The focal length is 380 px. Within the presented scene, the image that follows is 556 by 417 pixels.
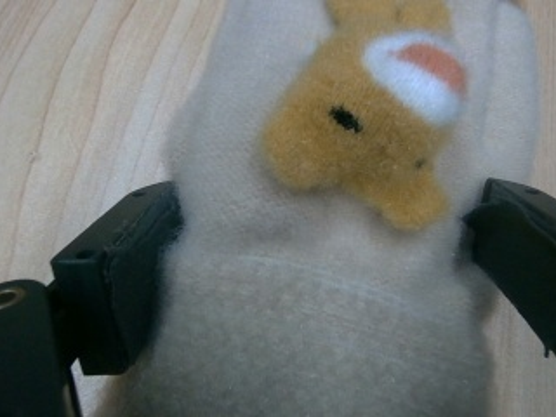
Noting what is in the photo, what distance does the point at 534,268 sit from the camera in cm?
7.1

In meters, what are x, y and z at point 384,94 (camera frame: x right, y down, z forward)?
(0.024, -0.025, 0.081)

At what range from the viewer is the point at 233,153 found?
8.5 centimetres

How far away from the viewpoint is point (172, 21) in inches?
5.55

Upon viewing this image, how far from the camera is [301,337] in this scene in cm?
6.9

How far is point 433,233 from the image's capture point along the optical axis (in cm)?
8.4

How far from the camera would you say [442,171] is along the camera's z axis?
91 mm

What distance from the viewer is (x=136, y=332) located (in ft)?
0.232

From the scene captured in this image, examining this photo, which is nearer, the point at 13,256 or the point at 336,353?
the point at 336,353

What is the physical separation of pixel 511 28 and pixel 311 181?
104 millimetres

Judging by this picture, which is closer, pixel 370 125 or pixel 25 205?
pixel 370 125

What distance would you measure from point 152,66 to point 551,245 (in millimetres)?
129

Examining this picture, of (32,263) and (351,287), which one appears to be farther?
(32,263)

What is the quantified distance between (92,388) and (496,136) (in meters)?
0.118

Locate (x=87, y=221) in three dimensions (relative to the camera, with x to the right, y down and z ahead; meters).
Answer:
(-0.056, 0.004, 0.115)

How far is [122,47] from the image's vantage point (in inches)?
5.40

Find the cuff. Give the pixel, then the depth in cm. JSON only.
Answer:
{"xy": [311, 304], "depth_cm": 7.1}

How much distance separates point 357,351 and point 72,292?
0.050 metres
